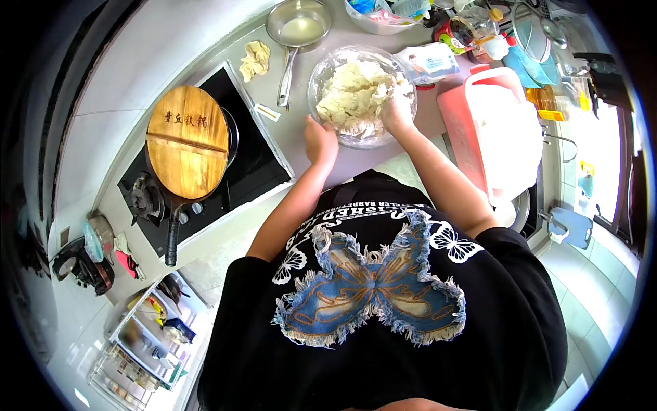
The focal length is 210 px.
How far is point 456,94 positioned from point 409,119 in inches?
7.79

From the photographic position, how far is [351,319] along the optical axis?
16.6cm

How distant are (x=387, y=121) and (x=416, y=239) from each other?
0.828 ft

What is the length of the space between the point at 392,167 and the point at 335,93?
1070 mm

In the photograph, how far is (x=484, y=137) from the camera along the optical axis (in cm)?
38.6

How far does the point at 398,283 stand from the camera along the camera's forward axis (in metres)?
0.18

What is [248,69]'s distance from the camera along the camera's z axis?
48.8cm

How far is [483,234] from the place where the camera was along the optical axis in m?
0.23

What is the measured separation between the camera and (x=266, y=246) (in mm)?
348

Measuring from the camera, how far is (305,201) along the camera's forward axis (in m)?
0.38

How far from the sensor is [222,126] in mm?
424

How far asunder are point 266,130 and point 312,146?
0.756 feet

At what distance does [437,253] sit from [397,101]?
309 millimetres

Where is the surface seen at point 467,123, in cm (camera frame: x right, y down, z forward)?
(35.5, -19.8, 40.9)

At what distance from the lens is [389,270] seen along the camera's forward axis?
0.19m

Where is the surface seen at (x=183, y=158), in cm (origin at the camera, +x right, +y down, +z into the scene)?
(-38.0, -12.0, 46.1)

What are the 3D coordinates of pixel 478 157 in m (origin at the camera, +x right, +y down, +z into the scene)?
(0.391, -0.117, 0.420)
